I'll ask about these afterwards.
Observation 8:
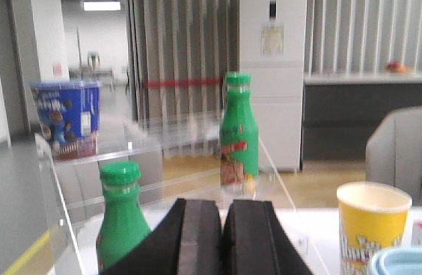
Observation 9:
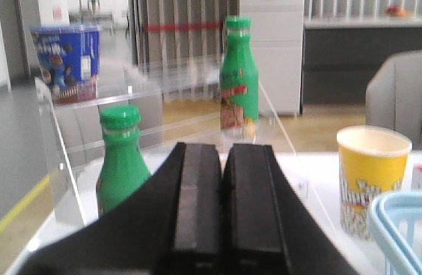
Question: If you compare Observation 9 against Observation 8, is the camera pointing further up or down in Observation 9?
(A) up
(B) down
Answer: B

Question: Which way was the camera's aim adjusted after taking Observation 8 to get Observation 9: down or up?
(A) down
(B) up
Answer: A

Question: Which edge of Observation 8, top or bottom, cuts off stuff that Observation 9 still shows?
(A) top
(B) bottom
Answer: B

